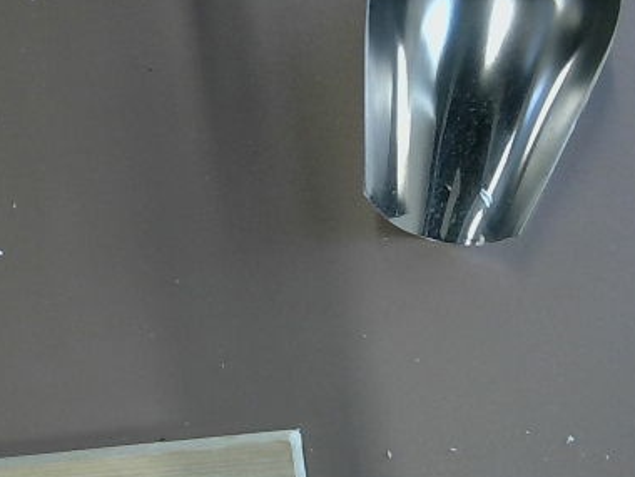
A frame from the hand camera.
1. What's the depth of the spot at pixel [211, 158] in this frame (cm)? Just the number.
35.7
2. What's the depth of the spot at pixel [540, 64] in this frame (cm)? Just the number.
30.5
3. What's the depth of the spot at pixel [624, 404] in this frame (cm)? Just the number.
32.7
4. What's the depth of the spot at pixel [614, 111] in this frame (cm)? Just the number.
32.7
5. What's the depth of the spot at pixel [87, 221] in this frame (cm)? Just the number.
36.7
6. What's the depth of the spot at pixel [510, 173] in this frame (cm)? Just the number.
31.2
